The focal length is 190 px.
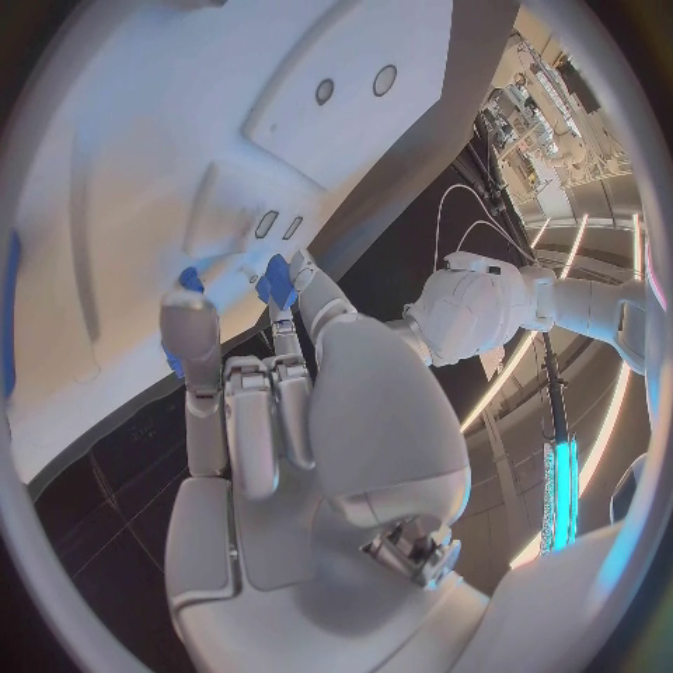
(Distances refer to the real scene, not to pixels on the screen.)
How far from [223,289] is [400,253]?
0.581 metres

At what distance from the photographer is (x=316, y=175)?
128 millimetres

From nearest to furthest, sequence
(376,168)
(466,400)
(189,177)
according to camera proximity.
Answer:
(189,177) < (376,168) < (466,400)

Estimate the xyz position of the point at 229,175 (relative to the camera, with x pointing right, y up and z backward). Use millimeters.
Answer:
(-53, 67, -78)

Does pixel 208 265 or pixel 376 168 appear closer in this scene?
pixel 208 265

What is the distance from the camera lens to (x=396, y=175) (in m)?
0.249

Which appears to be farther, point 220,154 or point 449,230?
point 449,230

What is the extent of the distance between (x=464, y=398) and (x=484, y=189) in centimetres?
91.1

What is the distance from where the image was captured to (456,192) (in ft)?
1.559

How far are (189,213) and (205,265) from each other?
0.150ft

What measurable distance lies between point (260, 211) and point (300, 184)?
0.037 meters

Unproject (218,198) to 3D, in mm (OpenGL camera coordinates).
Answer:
(-61, 60, -83)

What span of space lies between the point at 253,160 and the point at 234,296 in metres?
0.136

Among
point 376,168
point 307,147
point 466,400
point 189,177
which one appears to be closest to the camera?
point 189,177

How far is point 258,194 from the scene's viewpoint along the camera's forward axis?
0.344 ft

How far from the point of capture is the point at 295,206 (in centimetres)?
14.5

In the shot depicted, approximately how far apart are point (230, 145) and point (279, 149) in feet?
0.093

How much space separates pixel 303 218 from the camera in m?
0.168

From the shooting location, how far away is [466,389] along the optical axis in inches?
36.76

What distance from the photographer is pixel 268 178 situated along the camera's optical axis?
3.98 inches

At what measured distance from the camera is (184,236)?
0.086 metres

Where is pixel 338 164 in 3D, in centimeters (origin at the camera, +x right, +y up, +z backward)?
(0.8, 11.5, -13.5)

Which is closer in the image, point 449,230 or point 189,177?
point 189,177
